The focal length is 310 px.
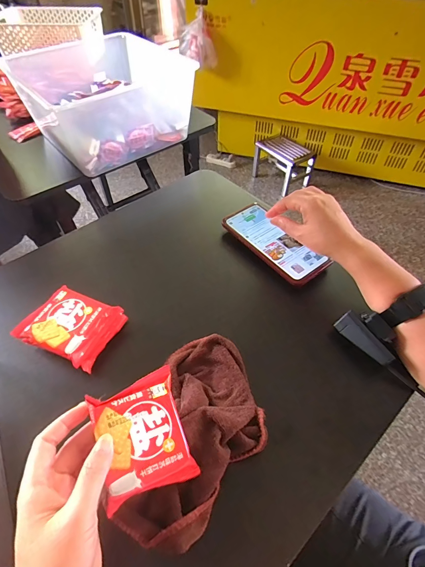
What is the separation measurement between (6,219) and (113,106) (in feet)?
2.07

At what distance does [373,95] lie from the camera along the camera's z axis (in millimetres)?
1859

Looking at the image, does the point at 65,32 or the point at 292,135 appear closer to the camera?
the point at 65,32

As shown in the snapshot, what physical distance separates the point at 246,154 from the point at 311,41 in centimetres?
86.7

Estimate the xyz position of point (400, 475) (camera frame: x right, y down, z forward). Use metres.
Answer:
(0.577, 0.588, 0.954)

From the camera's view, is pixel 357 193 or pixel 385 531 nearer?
pixel 385 531

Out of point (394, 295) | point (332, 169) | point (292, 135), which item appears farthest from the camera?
point (332, 169)

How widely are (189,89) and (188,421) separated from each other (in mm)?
641

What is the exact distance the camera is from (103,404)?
26.6 cm

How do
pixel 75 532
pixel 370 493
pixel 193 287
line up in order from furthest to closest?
pixel 193 287 > pixel 370 493 > pixel 75 532

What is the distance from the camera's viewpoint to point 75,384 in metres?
0.37

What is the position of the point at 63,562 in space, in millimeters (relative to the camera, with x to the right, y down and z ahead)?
(-92, 174, 194)

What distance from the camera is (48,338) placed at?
35.4cm

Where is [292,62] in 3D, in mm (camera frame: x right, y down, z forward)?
(457, -1259, 1769)

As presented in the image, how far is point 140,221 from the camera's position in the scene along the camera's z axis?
812 mm

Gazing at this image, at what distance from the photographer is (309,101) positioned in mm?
1954

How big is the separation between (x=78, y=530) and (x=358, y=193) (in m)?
2.51

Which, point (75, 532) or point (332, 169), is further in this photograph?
point (332, 169)

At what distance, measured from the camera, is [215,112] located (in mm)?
2184

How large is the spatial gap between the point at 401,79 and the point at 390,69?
0.13m

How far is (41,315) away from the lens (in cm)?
37.3

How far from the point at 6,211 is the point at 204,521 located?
111.3cm

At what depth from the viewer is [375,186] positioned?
88.48 inches
